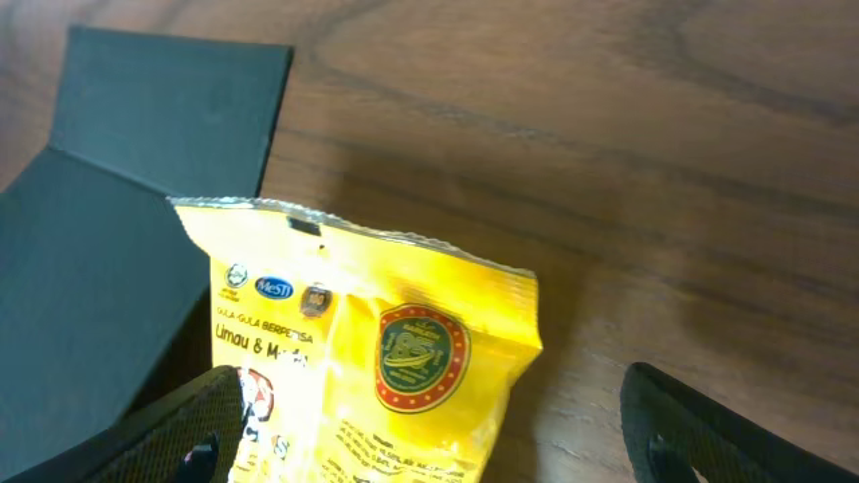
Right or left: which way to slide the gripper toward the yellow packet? Left.
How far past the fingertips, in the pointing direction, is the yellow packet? 2.2 cm.
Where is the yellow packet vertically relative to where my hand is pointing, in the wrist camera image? Up 0.3 cm.
